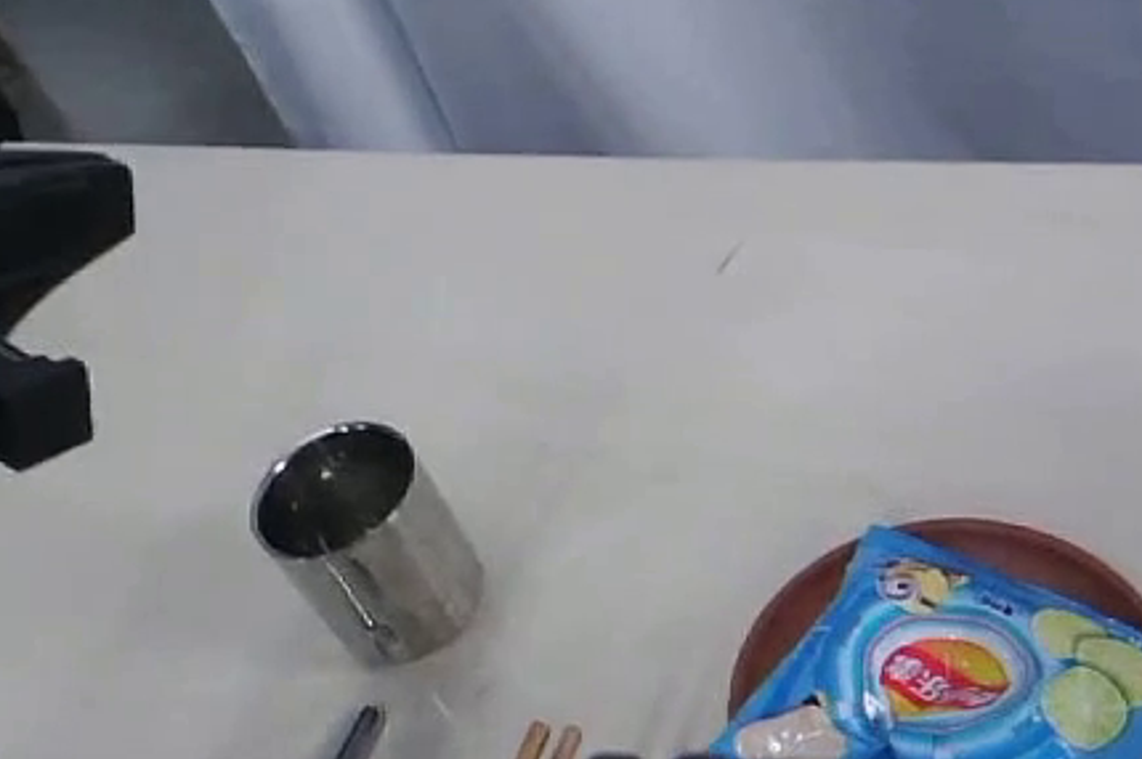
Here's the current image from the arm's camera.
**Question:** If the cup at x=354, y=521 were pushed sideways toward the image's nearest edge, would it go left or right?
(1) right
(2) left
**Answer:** 2

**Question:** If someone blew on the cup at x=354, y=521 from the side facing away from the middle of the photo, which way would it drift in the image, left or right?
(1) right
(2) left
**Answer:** 1

